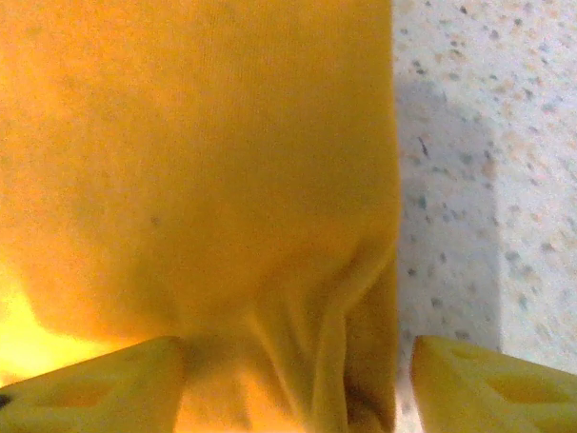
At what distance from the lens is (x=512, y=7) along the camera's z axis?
0.10 metres

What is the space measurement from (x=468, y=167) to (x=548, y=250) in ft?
0.09

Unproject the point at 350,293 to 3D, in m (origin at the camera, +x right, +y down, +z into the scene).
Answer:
(0.014, 0.018, 0.085)

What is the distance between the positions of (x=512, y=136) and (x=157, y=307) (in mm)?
101

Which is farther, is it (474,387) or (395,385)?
(395,385)

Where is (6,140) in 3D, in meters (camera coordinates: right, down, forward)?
(-0.074, -0.020, 0.098)

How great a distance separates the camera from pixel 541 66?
93 mm

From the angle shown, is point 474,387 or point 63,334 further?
point 63,334

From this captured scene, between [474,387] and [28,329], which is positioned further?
[28,329]

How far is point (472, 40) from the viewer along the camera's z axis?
97 mm

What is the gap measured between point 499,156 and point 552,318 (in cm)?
4.3

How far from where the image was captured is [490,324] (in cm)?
9.5

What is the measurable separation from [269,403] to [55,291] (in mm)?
62

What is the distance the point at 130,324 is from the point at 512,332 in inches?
3.86

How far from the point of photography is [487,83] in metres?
0.10

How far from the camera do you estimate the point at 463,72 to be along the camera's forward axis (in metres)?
0.10

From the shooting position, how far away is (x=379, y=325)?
90 millimetres

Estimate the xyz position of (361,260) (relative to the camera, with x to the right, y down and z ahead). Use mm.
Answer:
(18, 11, 90)

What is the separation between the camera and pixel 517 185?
94 mm

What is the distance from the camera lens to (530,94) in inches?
3.69
